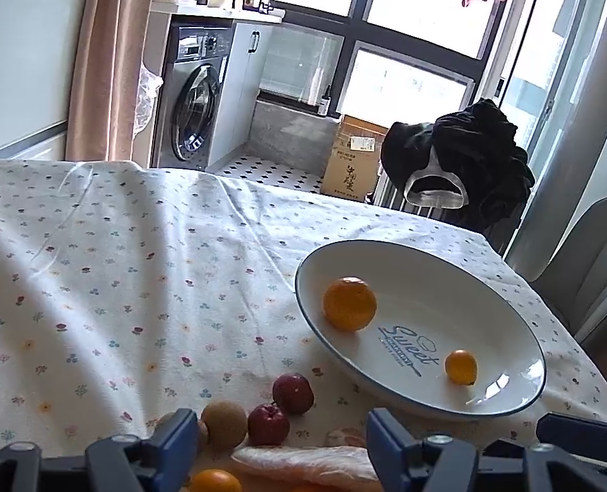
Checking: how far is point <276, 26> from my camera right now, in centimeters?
265.6 cm.
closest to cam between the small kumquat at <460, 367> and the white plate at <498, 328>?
The small kumquat.
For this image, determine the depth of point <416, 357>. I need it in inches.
13.5 in.
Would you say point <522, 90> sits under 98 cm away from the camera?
No.
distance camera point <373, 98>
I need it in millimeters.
2815 mm.
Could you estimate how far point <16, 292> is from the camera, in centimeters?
27.8 cm.
